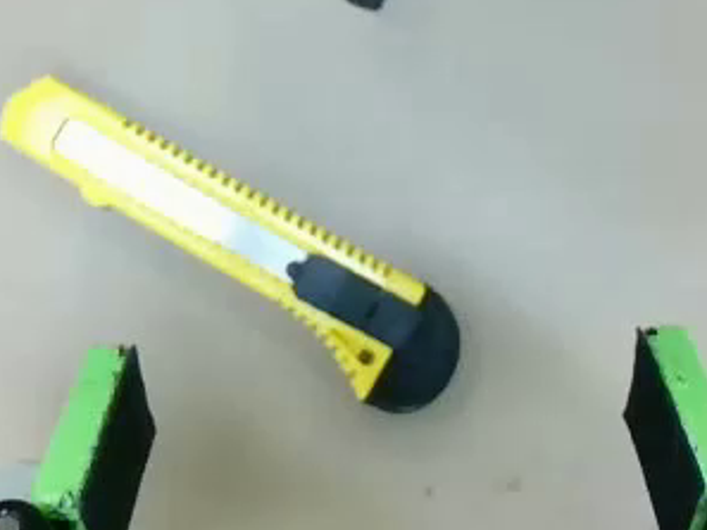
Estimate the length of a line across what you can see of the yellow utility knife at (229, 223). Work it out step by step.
Physical size ≈ 14.5 cm
Edge pixels: (37, 83), (447, 381)
Apparent size = √((447 - 37)² + (381 - 83)²) = 507 px
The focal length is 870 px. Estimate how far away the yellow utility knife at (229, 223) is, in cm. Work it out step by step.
Distance from the camera = focal length × physical size / apparent size = 870 × 14.5 / 507 = 24.9 cm
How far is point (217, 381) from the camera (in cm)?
24.0
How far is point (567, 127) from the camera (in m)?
0.259
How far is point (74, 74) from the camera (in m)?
0.244
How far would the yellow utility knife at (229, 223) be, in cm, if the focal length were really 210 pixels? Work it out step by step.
Distance from the camera = focal length × physical size / apparent size = 210 × 14.5 / 507 = 6.0 cm
